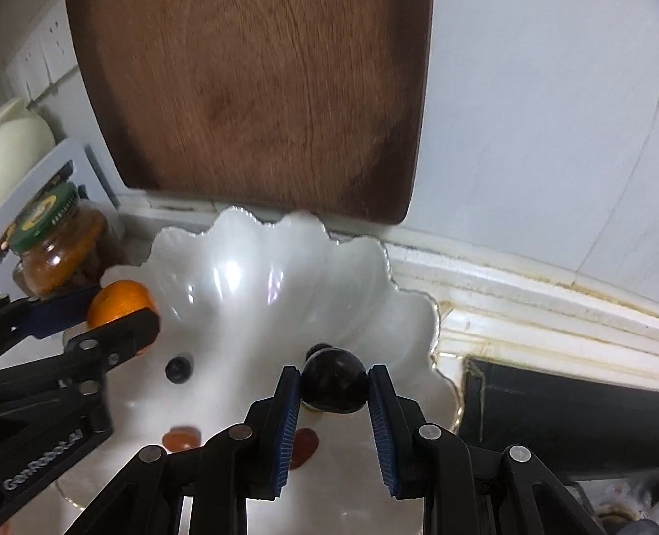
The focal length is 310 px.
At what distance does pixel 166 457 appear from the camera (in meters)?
0.062

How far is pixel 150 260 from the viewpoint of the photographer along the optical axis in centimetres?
23.3

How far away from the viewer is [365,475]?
0.156 meters

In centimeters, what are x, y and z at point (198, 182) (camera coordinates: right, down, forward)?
(-10.1, -6.8, 21.7)

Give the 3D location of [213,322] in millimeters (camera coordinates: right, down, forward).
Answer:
(-100, 46, 247)

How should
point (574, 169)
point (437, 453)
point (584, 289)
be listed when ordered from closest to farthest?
point (437, 453) < point (574, 169) < point (584, 289)

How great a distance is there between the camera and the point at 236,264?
0.835 feet

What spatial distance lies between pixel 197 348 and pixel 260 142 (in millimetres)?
170

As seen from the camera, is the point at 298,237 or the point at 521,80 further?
the point at 298,237

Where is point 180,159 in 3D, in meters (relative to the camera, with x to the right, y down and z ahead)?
(-0.114, -0.085, 0.205)

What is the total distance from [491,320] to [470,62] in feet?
0.677

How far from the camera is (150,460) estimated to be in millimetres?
58

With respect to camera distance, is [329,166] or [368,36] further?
[329,166]

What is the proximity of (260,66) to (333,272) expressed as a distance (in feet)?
0.512

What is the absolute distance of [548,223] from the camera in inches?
7.01

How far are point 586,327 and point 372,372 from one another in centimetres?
24.5

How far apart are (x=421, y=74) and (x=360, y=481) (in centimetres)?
22.4

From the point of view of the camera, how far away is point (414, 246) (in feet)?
0.802

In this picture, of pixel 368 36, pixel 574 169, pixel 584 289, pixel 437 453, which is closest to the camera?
pixel 437 453

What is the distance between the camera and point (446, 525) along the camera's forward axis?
4.0cm

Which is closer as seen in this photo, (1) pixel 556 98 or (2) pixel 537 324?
(1) pixel 556 98

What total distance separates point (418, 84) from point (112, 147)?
25.9 centimetres

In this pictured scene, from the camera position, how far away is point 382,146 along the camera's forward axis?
0.151 meters
